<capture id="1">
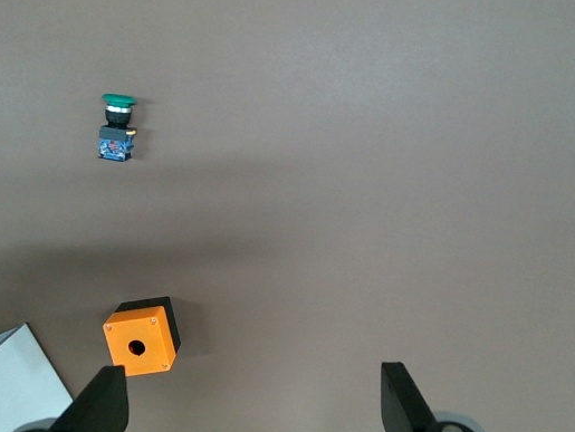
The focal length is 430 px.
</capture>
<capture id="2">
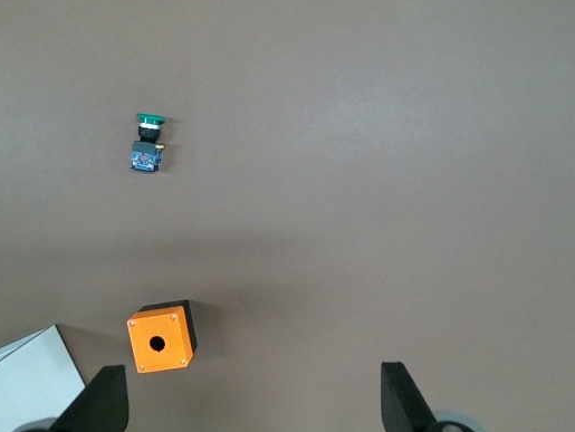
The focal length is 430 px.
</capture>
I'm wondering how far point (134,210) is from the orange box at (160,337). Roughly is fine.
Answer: 19 centimetres.
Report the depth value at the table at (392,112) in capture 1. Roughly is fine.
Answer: 54 centimetres.
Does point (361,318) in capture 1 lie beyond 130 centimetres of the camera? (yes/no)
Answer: No.
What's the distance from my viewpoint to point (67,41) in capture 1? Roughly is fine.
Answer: 52 centimetres.
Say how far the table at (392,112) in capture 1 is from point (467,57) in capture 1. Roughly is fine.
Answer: 11 centimetres.
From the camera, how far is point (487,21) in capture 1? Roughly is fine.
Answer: 52 centimetres.
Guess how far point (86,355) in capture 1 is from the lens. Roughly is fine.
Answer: 62 centimetres.
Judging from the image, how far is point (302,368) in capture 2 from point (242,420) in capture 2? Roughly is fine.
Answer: 13 centimetres.
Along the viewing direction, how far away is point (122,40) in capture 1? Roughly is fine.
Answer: 52 centimetres.
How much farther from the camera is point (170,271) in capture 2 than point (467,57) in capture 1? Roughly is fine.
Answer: 12 centimetres.
